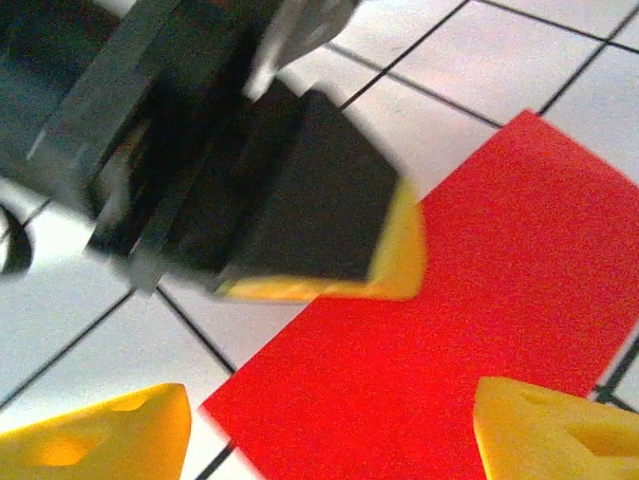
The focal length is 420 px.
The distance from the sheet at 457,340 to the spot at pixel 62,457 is 111 mm.
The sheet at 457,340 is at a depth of 135 mm.
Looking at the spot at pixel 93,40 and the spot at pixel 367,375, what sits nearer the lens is the spot at pixel 93,40.
